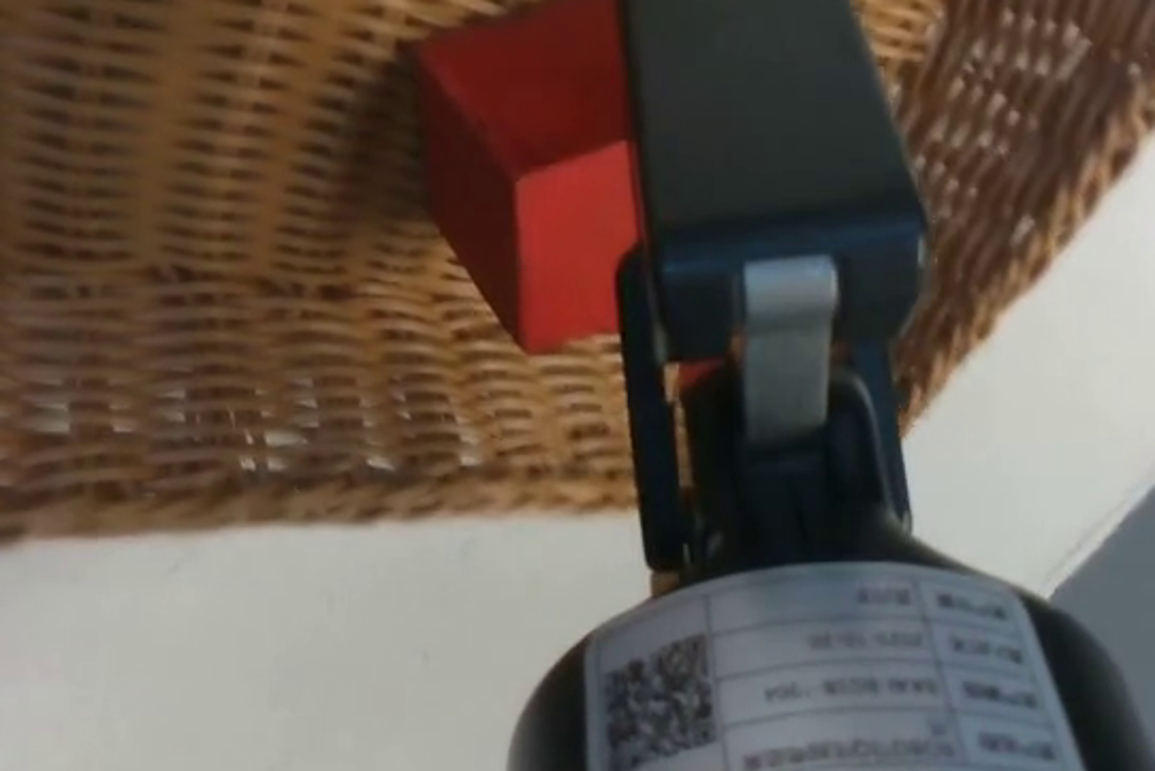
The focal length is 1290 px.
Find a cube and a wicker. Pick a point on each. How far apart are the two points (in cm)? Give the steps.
Cube: pixel (511, 150), depth ≈ 23.9 cm
Wicker: pixel (137, 184), depth ≈ 26.0 cm
Offset across the image ≈ 7.5 cm
Depth offset = 26.0 - 23.9 = 2.1 cm
Distance = √(offset across the image² + depth offset²) = √(7.5² + 2.1²) = 7.8 cm
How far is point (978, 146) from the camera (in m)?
0.337
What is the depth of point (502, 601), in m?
0.467
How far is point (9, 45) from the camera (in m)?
0.230
